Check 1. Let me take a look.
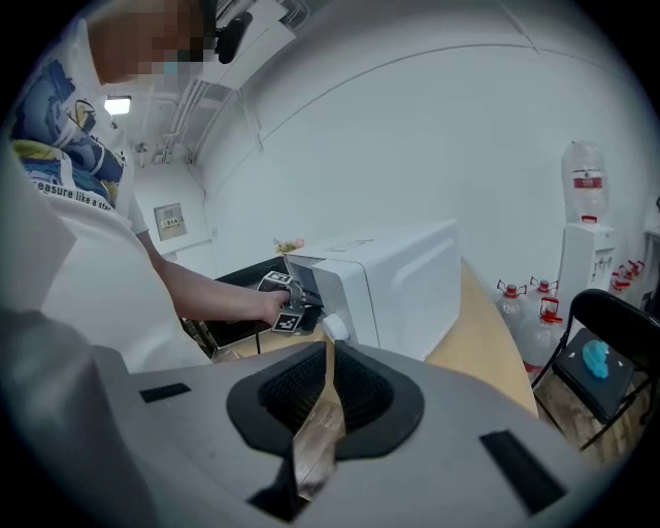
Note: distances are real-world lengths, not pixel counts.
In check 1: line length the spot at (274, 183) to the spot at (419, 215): 127.7 cm
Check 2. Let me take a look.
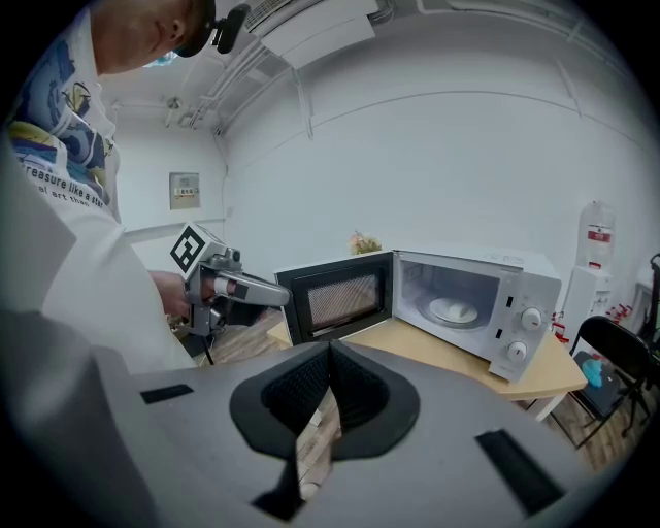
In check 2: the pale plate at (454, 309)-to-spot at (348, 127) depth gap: 70.7 cm
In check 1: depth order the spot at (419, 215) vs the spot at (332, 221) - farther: The spot at (332, 221)
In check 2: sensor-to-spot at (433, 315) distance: 40.8 cm
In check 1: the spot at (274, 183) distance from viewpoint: 135.5 cm
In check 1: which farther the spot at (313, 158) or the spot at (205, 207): The spot at (205, 207)
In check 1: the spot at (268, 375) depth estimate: 6.1 cm
